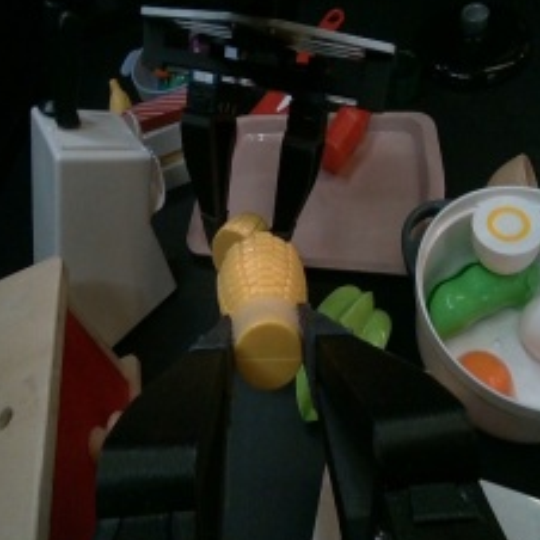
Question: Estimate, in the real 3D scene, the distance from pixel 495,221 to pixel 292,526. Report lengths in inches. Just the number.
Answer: 6.7

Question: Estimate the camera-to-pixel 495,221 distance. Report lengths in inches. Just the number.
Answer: 8.4

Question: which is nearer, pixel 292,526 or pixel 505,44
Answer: pixel 292,526

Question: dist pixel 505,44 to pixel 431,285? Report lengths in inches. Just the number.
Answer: 9.2

